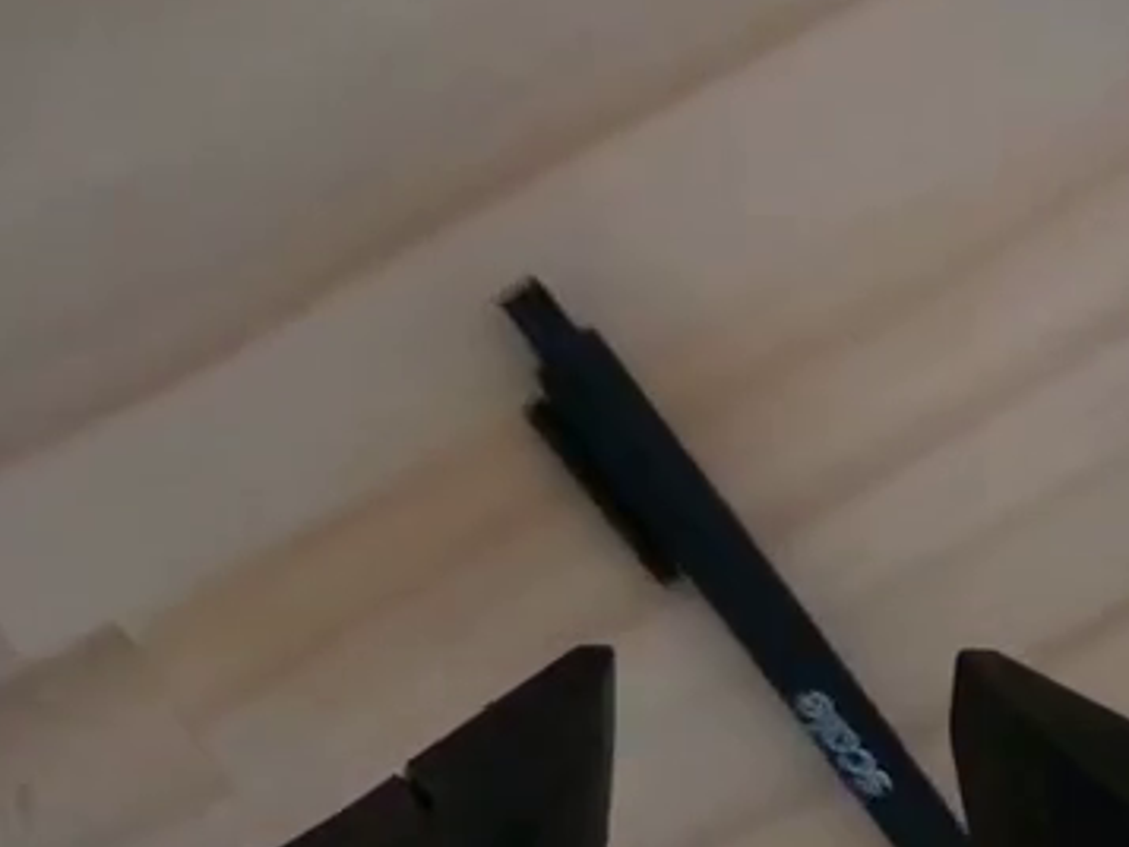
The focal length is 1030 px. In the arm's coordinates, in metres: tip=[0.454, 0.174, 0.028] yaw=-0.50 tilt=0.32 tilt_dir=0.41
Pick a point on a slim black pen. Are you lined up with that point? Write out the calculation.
Slim black pen: pixel (728, 567)
Spot straight below the gripper: (734, 648)
Gap right in the picture ≈ -0.002 m
Gap up in the picture ≈ 0.012 m
Picture right, in the arm's axes = (cos(yaw), sin(yaw)) = (cos(-0.50), sin(-0.50)) = (0.878, -0.479)
Picture up, in the arm's axes = (-sin(yaw), cos(yaw)) = (0.479, 0.878)
Move = gap right · picture right + gap up · picture up = -0.002 · (0.878, -0.479) + 0.012 · (0.479, 0.878) = (0.004, 0.011) m
New position = tip + move = (0.454, 0.174) + (0.004, 0.011) = (0.458, 0.185) m
Distance to move = √(0.004² + 0.011²) = 0.012 m
Lined up (within 0.02 m)? 0.012 < 0.02, so yes
